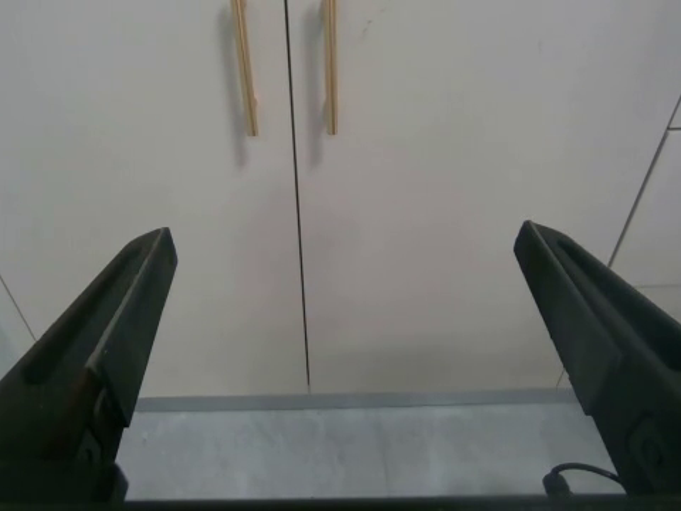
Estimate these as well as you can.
Input: Estimate the camera's range to the cupboard doors near (308, 213).
(A) 543 mm
(B) 297 mm
Output: (A) 543 mm
Input: Which is the more faraway one, the surface at (281, 479) or the surface at (312, 107)?
(A) the surface at (312, 107)
(B) the surface at (281, 479)
Output: (B) the surface at (281, 479)
Input: Which one is more in the foreground, the surface at (531, 102) or the surface at (463, 230)?
(A) the surface at (531, 102)
(B) the surface at (463, 230)
Output: (A) the surface at (531, 102)
